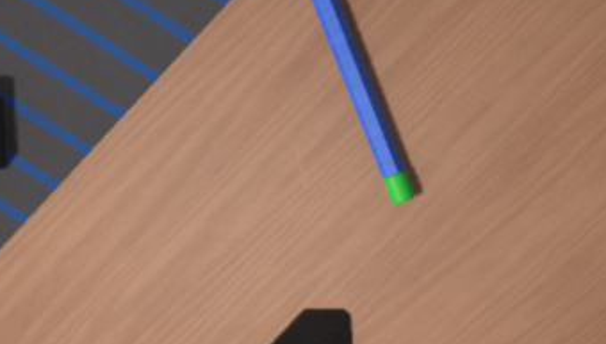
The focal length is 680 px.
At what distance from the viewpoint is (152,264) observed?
1.067 ft

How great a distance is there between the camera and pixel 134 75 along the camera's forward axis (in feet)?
1.046

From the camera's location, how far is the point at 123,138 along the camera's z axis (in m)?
0.321

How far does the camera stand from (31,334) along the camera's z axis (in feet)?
1.132

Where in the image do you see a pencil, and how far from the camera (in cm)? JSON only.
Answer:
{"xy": [348, 59], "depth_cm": 28.2}

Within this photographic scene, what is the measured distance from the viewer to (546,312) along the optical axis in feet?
0.918

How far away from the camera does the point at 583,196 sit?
271 mm

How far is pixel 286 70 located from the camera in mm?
299

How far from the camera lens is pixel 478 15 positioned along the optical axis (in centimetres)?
27.5
